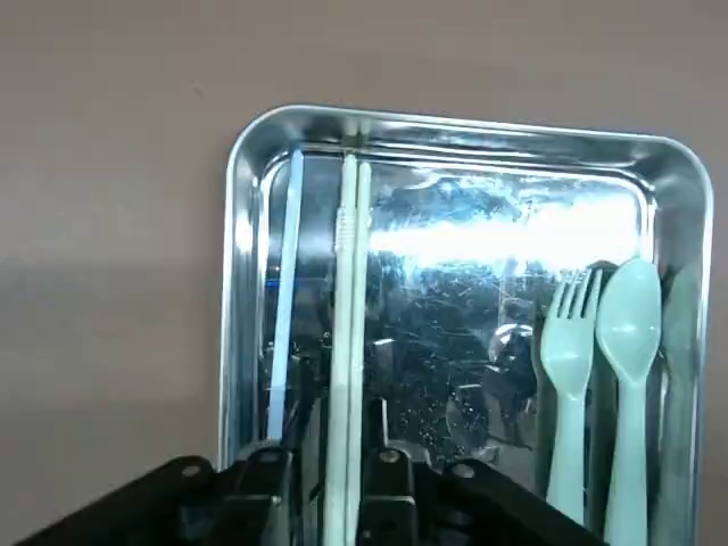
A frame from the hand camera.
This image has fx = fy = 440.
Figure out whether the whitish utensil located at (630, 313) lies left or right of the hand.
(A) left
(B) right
(B) right
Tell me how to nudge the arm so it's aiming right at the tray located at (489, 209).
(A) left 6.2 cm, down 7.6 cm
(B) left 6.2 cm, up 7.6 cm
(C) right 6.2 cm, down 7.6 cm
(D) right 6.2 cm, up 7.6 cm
(D) right 6.2 cm, up 7.6 cm
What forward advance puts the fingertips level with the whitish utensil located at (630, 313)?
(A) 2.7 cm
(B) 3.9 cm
(B) 3.9 cm
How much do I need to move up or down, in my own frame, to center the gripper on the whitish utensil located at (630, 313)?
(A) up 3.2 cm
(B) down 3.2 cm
(A) up 3.2 cm
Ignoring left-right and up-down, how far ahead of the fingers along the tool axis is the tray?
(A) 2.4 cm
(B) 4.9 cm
(B) 4.9 cm
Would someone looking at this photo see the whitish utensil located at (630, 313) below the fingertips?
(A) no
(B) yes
(A) no
